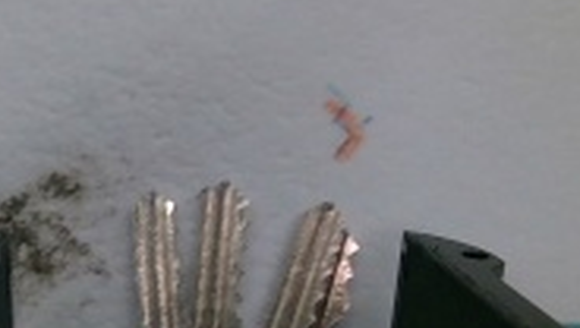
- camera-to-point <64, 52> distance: 12 centimeters
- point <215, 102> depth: 12 centimeters
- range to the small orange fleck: 12 centimeters
